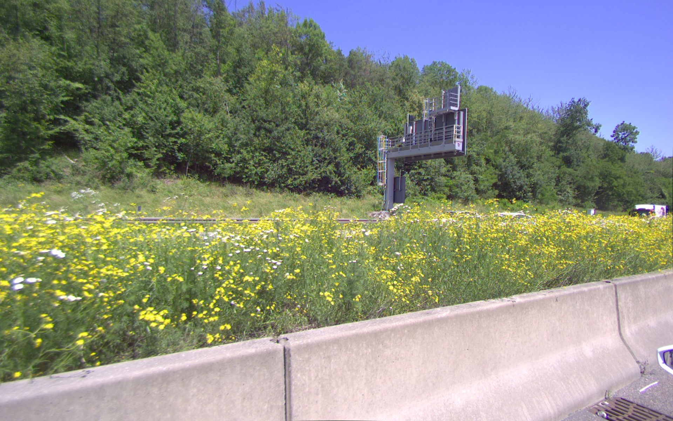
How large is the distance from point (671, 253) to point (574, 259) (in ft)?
11.8

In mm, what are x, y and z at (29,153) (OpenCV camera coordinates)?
(-21026, -3910, 23448)

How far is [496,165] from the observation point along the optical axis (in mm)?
52589

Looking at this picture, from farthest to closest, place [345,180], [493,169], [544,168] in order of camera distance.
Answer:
[544,168], [493,169], [345,180]

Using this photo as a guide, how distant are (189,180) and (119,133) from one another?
7.34 m

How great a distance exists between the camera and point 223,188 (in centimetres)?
2858

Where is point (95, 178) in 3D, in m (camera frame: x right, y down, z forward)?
(-16.88, -2.31, 23.94)

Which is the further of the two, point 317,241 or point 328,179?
point 328,179

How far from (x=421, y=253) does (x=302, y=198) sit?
28499 millimetres

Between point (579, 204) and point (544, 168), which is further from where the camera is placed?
point (579, 204)

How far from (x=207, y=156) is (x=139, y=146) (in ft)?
19.4

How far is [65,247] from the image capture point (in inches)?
78.1

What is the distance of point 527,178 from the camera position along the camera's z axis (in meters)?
55.2

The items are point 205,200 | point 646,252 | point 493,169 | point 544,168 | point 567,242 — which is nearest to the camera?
point 567,242

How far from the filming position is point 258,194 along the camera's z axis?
30221 millimetres

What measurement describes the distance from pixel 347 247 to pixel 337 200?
100 ft

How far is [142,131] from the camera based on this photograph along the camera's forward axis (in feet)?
86.8

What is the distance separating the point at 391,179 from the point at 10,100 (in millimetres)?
28370

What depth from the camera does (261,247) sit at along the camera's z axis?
2.35m

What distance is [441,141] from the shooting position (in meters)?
26.4

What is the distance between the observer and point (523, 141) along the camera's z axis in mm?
54754

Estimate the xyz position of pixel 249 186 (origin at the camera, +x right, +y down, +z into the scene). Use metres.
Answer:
(-8.00, -2.24, 30.80)

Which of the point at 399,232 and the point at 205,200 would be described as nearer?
the point at 399,232
